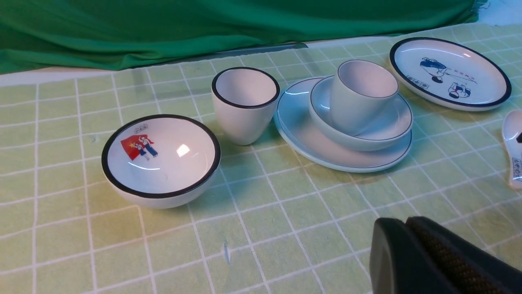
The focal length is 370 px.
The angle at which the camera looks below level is 45 deg.
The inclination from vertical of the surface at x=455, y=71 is 87 deg.
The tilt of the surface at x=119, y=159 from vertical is 28 deg.
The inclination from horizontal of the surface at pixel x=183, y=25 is 87 deg.
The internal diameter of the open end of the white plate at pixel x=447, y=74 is 0.18 m.
